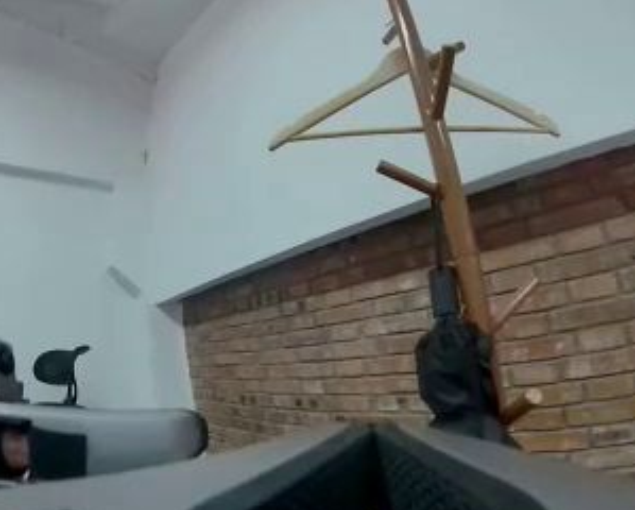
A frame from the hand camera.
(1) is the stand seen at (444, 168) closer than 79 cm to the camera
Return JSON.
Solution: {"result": true}
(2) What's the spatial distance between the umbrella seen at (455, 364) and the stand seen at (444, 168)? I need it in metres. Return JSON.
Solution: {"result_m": 0.234}
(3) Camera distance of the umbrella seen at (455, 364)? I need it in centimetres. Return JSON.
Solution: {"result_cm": 28.0}
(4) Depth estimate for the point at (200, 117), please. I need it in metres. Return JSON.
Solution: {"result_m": 1.528}
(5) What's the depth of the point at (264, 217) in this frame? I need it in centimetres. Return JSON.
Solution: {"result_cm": 109.9}
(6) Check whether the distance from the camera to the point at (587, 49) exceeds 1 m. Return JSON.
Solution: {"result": false}
